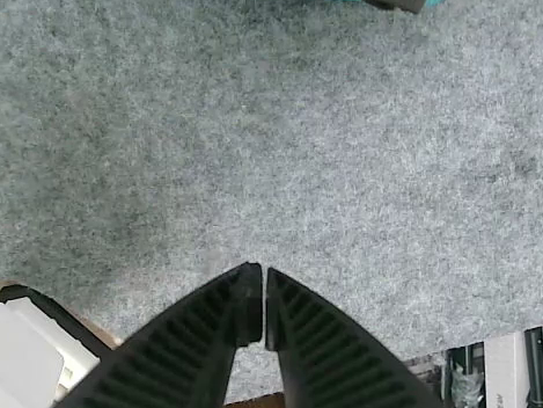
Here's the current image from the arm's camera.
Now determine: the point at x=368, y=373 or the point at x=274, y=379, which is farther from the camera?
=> the point at x=274, y=379
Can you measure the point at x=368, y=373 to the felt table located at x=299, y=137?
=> approx. 17.0 centimetres
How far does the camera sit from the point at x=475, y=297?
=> approx. 29.7 centimetres
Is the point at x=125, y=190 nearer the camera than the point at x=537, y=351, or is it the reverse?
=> the point at x=125, y=190
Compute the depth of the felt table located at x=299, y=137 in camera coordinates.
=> approx. 25.2 centimetres
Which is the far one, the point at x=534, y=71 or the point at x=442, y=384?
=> the point at x=442, y=384
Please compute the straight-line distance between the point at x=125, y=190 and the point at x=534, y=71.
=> approx. 21.3 centimetres
